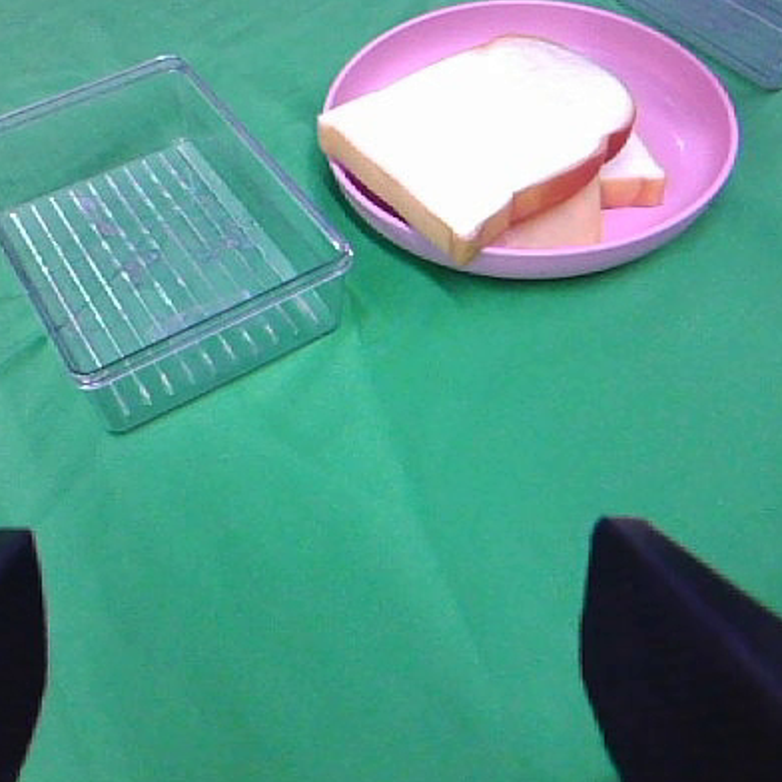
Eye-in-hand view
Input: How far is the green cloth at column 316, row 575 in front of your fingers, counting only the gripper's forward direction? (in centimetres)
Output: Roughly 22.7 centimetres.
